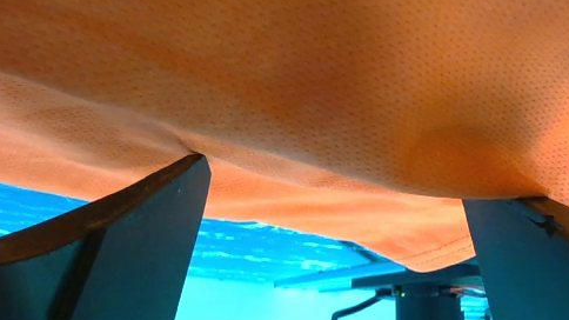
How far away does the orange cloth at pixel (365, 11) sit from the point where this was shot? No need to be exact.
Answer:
roughly 9 centimetres
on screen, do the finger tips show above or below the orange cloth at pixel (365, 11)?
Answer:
below
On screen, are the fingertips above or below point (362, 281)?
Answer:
above
